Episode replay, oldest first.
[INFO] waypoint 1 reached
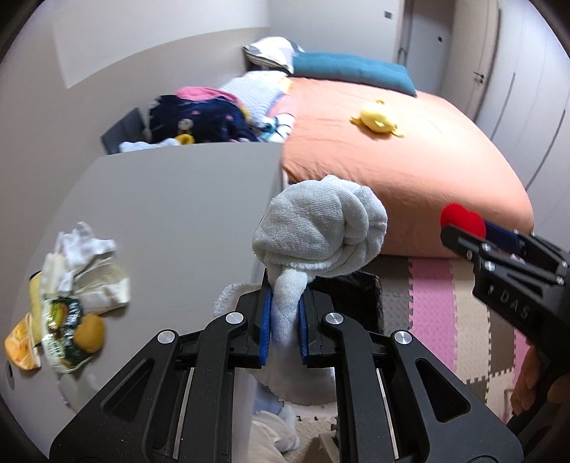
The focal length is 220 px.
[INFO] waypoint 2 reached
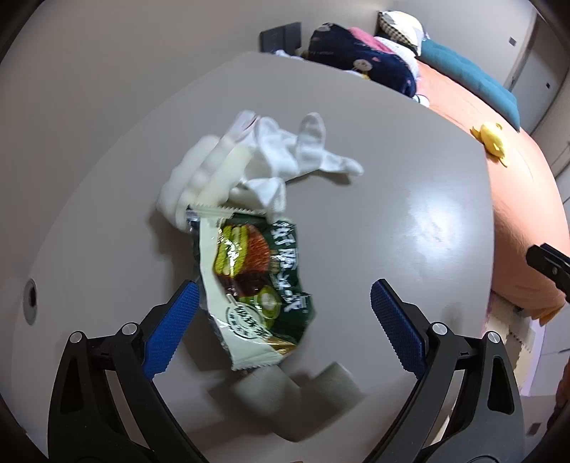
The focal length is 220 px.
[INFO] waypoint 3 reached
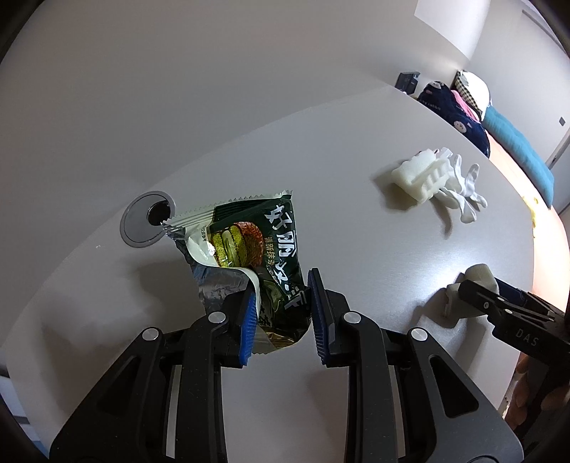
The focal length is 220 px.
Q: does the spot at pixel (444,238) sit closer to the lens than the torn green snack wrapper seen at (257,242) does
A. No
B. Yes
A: A
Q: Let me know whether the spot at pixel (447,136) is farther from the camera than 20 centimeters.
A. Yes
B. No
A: A
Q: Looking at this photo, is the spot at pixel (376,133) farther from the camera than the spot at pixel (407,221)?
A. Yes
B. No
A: A
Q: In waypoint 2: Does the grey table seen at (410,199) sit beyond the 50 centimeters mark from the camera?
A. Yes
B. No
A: B
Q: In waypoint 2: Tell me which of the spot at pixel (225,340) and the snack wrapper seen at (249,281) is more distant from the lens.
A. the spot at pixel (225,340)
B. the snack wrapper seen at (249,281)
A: B
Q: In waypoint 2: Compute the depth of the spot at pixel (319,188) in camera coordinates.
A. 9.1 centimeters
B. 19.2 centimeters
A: B
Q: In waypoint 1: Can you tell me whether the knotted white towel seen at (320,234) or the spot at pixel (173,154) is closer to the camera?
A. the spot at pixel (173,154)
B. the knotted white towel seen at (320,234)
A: B
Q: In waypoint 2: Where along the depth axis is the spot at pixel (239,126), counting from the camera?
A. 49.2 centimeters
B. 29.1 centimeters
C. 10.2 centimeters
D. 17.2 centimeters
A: D
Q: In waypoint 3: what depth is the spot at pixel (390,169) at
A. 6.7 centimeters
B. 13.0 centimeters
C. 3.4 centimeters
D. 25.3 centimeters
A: D
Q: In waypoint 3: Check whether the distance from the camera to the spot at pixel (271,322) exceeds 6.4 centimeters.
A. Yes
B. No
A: A
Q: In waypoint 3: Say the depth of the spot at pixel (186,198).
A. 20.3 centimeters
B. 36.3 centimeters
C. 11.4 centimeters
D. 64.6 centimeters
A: A
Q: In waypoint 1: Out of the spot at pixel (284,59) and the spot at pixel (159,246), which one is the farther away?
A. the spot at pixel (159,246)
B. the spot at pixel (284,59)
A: B
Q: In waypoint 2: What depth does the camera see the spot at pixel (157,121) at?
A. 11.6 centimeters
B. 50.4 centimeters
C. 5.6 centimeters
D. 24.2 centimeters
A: D
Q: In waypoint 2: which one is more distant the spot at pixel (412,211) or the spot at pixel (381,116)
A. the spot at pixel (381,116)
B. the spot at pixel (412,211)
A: A
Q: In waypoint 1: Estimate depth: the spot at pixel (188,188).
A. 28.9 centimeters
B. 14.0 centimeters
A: A
